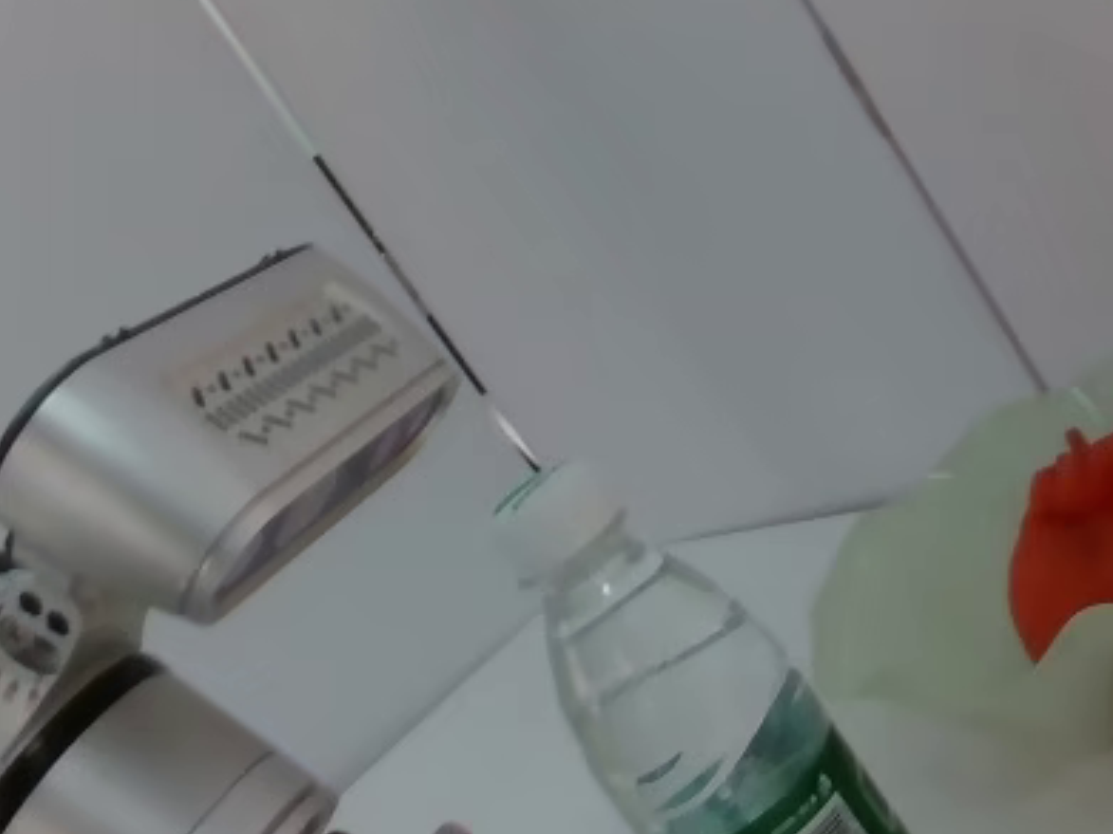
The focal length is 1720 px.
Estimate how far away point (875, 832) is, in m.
0.449
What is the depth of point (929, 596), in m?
0.621
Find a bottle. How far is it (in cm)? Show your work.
Position in the image: (738, 812)
Edge pixels: (633, 827), (816, 697)
Span in pixels = √((816 - 633)² + (827 - 697)²) = 224 px
True span ≈ 5.8 cm
Depth = focal length × true span / span in pixels = 1720 × 5.8 / 224 = 44.5 cm
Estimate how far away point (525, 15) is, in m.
0.799
